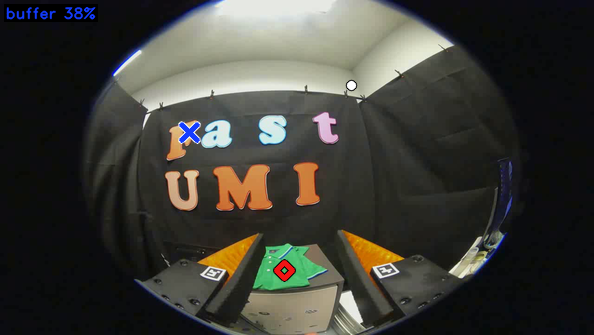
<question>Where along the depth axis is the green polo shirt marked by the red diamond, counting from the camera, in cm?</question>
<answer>38.8</answer>
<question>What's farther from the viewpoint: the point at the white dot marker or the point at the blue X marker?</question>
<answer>point at the white dot marker</answer>
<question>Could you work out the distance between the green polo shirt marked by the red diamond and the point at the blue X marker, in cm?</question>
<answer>117.5</answer>
